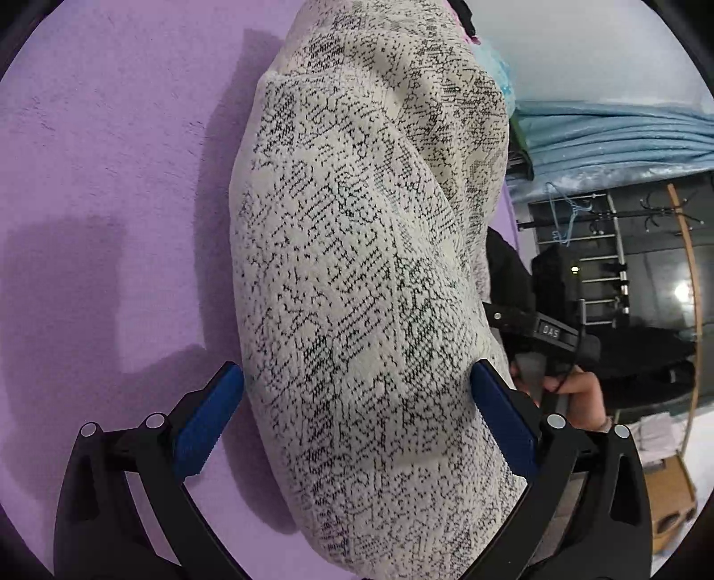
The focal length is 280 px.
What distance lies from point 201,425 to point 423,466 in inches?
3.35

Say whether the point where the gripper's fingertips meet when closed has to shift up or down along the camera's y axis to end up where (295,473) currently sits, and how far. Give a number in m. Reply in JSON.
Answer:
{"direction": "down", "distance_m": 0.041}

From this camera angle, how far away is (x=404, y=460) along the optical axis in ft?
0.304

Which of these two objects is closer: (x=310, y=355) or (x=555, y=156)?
(x=310, y=355)

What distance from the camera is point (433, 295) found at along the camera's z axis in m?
0.104

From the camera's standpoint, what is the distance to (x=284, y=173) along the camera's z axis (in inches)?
3.95

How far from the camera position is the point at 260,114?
0.102m

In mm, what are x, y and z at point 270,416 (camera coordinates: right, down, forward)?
(-34, 51, 98)

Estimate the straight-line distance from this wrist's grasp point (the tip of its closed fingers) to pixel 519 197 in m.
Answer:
1.466

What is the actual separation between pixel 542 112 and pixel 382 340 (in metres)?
1.766

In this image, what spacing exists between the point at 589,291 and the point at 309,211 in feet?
5.598

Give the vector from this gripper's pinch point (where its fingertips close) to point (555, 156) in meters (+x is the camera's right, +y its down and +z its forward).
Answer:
(1.073, -0.751, 0.901)

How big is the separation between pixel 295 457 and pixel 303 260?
0.260ft

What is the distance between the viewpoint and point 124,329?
0.082m

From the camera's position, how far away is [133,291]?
0.087 meters

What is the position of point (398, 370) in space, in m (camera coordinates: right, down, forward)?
(0.016, 0.029, 0.097)

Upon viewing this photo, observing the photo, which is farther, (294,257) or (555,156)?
(555,156)

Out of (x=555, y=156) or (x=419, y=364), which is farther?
(x=555, y=156)

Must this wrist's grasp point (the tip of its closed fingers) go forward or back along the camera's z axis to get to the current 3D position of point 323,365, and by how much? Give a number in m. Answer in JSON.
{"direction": "back", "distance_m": 0.034}

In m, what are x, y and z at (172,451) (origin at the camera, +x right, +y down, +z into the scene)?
(-0.049, 0.043, 0.052)

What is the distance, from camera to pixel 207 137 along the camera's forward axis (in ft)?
0.387

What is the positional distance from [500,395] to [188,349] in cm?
12.8

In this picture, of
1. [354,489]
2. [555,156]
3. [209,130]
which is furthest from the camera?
[555,156]

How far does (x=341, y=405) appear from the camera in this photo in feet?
0.310

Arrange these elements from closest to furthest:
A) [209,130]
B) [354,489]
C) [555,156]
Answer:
1. [354,489]
2. [209,130]
3. [555,156]

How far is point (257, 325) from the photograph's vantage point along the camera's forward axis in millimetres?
100

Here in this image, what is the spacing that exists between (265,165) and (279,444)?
115 mm
